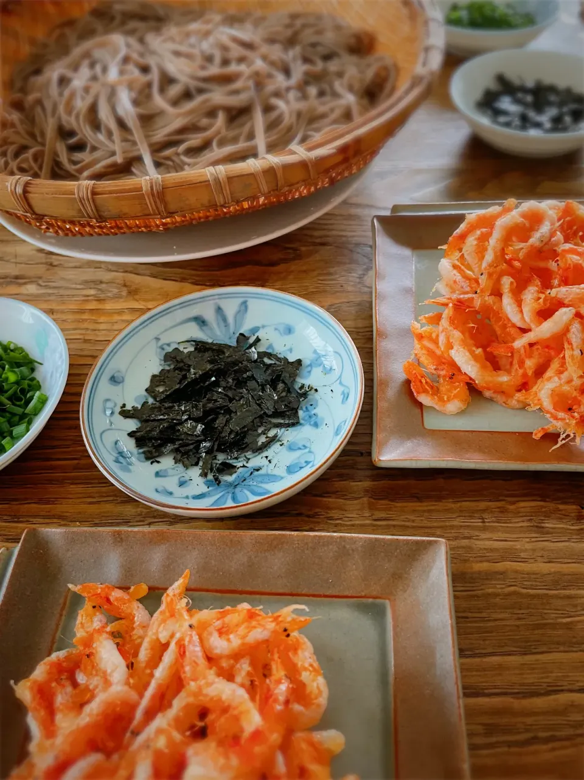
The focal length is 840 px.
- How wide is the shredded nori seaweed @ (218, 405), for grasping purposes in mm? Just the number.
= 77
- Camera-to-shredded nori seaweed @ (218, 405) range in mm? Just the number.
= 362
